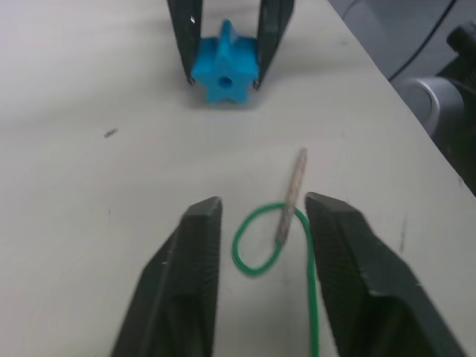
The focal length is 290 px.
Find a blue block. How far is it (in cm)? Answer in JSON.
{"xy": [225, 66], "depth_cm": 14.3}
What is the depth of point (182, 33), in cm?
14.6
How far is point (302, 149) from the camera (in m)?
0.154
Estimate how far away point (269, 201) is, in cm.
13.8
